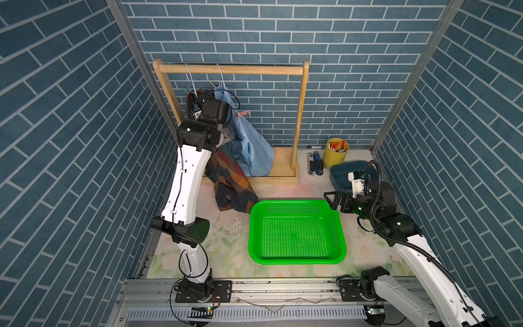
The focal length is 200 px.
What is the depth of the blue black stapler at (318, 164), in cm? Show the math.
Actual span ~ 14.9 cm
Edges: (316, 151), (320, 176)
Apparent span = sqrt((320 - 316)**2 + (176 - 151)**2) = 25 px
Distance = focal length * actual span / apparent span = 200 * 14.9 / 25 = 119.2 cm
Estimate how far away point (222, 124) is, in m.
0.540
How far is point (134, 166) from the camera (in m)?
0.828
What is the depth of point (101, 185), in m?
0.664
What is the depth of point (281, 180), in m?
1.043
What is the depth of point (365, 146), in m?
1.277
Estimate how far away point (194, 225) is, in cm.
46.9
